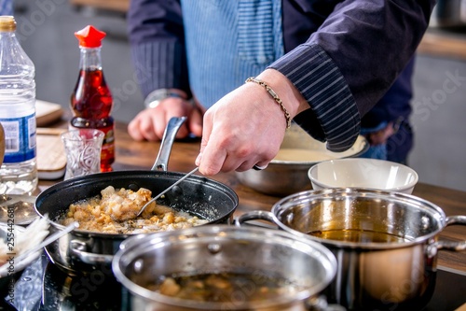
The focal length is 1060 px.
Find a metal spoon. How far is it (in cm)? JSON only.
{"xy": [167, 190], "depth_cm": 138.2}
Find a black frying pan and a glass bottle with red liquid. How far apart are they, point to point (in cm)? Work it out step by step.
Black frying pan: pixel (156, 181), depth ≈ 141.2 cm
Glass bottle with red liquid: pixel (94, 94), depth ≈ 160.1 cm
Offset across the image ≈ 16.5 cm
Depth offset = 160.1 − 141.2 = 18.9 cm
Total distance = √(offset across the image² + depth offset²) = √(16.5² + 18.9²) = 25.1 cm
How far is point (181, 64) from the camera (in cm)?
204.5
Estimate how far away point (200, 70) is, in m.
1.90
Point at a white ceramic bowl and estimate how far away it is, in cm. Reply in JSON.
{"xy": [363, 175], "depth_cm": 149.9}
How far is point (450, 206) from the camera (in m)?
1.51
